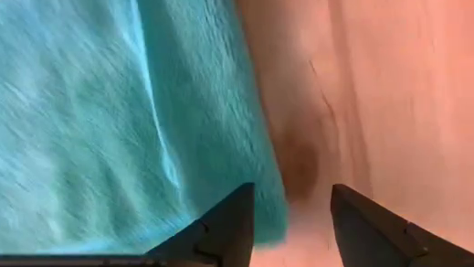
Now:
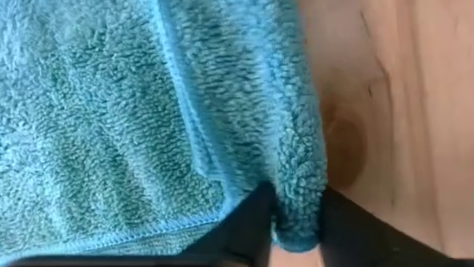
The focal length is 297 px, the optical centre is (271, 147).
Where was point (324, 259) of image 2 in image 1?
on the gripper
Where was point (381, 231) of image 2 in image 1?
on the gripper
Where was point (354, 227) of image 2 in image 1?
on the gripper
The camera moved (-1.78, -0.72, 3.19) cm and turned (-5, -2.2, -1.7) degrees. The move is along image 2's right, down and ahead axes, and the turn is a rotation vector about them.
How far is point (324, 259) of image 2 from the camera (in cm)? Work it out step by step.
Match in image 1: it moves with the camera, so can't triangulate
Estimated depth ≈ 8.7 cm
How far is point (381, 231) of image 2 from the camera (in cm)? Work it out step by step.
Match in image 1: it moves with the camera, so can't triangulate
Estimated depth ≈ 6.9 cm
